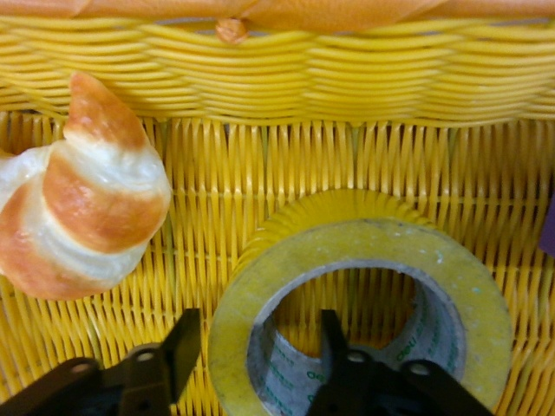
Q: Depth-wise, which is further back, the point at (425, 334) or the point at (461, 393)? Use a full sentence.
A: Seen from the camera, of the point at (425, 334) and the point at (461, 393) the further one is the point at (425, 334).
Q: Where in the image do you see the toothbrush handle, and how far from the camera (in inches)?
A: I can't see the toothbrush handle here.
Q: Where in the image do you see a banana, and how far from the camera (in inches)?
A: I can't find the banana in this picture.
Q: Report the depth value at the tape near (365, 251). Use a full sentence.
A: The estimated depth of the tape near (365, 251) from the camera is 4 inches.
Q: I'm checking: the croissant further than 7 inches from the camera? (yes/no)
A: No.
